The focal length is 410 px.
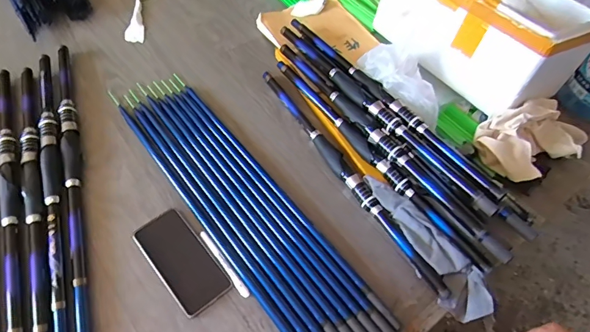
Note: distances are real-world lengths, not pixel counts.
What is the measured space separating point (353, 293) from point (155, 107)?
48.7cm

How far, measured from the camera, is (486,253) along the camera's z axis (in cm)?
59.5

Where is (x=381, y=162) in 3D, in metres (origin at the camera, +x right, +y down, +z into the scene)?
(0.142, -0.007, 0.679)

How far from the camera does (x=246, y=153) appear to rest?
72.0 cm

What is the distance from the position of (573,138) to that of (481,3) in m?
0.30

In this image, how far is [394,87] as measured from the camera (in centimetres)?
71.7

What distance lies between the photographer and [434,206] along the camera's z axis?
638 millimetres

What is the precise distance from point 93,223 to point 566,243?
64.30 inches

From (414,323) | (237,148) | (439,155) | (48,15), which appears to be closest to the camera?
(414,323)

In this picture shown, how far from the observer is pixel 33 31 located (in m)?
0.86

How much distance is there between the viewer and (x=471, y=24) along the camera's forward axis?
2.290 ft

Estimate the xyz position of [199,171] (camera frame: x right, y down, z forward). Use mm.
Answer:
(-161, 9, 694)

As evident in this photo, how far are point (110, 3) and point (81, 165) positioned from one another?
44.6 cm

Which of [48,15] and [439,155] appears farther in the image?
[48,15]

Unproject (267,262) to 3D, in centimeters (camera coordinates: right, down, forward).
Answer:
(-4.1, 14.3, 61.0)

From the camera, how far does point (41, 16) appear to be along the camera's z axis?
86.1 centimetres

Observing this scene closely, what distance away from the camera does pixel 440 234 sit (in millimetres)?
625

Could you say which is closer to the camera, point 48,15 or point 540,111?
point 540,111

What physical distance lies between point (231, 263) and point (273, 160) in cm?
20.4

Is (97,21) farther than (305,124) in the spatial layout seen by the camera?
Yes

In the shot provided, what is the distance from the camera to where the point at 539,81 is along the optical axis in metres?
0.67

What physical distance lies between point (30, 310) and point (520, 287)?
59.12 inches

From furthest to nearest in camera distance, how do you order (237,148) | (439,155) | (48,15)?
(48,15) → (237,148) → (439,155)
